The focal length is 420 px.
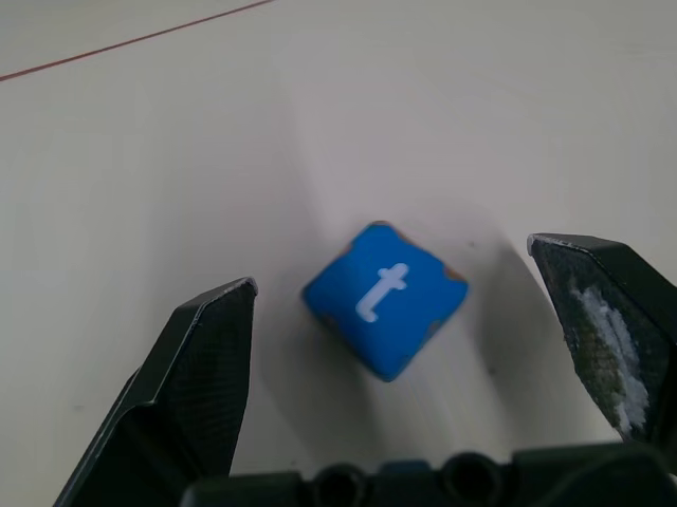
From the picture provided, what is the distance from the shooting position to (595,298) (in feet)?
0.237

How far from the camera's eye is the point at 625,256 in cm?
7.1

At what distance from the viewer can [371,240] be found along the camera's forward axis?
10.5cm

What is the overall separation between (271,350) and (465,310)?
1.93 inches

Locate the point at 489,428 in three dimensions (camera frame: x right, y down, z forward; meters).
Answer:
(0.034, 0.038, 0.091)

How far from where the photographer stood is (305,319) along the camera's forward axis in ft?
0.351

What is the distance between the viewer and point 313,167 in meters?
0.130

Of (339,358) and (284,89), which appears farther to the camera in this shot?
(284,89)

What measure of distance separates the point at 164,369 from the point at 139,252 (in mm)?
69

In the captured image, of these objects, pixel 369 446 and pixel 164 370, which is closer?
pixel 164 370

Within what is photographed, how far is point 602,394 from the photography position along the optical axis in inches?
2.89

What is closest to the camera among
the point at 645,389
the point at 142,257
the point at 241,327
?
the point at 645,389

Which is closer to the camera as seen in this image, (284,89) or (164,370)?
(164,370)

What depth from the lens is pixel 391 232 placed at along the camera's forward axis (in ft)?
0.347

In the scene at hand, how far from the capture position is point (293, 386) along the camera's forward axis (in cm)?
9.9

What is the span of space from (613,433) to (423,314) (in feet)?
0.151

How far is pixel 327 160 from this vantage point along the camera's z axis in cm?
13.1

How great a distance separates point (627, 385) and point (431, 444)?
0.041m

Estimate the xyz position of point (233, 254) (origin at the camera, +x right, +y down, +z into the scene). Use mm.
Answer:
(-29, 0, 119)

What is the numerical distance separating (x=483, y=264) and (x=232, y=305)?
0.064m

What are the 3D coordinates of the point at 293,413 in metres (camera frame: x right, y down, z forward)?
(-0.009, 0.037, 0.097)

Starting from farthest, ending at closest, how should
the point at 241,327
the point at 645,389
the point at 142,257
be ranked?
the point at 142,257, the point at 241,327, the point at 645,389

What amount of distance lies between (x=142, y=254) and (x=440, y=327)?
0.086 meters
